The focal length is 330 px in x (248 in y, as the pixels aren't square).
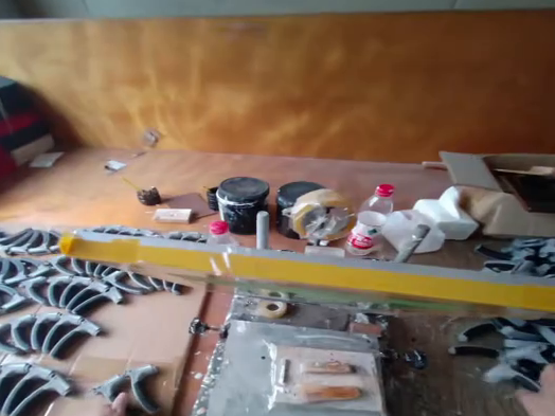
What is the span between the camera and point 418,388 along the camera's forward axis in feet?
1.58

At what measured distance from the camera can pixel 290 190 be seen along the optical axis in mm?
799

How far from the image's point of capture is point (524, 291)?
0.14m

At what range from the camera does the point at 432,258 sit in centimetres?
80.6

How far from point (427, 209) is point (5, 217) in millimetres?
1127

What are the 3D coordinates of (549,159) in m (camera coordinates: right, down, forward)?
(0.615, -0.128, 0.903)

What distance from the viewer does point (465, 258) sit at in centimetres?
79.9

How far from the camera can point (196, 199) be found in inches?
40.11

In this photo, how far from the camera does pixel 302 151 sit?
1.26m

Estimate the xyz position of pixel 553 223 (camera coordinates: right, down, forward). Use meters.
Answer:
(0.554, 0.056, 0.755)

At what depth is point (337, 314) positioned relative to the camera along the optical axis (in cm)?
58.1

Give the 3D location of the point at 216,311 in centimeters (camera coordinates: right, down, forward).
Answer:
(-12.1, 27.2, 60.9)

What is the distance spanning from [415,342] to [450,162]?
0.55 m

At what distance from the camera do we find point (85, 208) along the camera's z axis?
0.94 metres
